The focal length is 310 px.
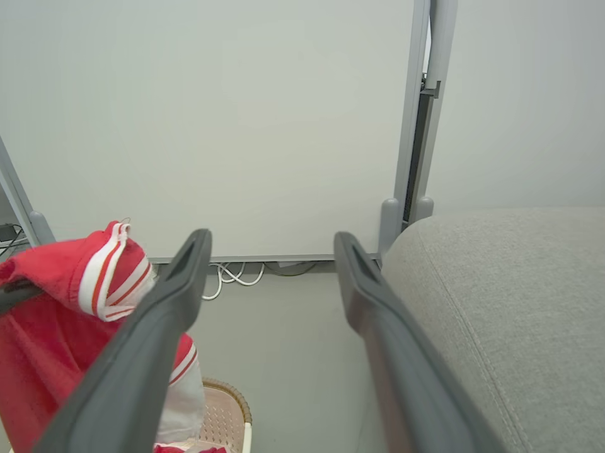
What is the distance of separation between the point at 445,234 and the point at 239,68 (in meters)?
0.498

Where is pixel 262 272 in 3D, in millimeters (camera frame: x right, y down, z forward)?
(-121, 135, 902)

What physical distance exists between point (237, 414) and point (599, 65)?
90.8 centimetres

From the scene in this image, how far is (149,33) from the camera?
57.7cm

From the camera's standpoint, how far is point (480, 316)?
0.983 ft

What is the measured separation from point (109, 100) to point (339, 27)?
512mm

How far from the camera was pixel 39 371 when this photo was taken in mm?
174

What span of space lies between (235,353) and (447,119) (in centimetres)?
68.1

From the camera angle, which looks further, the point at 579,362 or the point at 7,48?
the point at 7,48

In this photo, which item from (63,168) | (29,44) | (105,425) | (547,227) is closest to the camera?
(105,425)

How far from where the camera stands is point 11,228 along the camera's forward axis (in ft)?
3.573

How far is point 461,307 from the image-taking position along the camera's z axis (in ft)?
1.041

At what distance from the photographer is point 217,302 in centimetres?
80.3

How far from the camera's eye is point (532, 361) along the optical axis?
0.817 feet

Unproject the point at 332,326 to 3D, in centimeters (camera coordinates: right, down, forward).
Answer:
(6.8, 23.6, 73.5)

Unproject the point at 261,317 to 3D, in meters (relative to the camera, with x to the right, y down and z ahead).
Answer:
(-0.103, 0.227, 0.760)

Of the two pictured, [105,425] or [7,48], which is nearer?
[105,425]

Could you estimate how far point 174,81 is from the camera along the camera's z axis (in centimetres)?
62.3

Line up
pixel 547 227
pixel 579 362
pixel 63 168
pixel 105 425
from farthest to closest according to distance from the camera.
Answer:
pixel 63 168 → pixel 547 227 → pixel 579 362 → pixel 105 425

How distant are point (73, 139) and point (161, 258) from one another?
0.375m

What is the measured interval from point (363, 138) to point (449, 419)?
685mm

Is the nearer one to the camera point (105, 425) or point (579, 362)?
point (105, 425)

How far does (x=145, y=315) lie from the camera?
7.0 cm
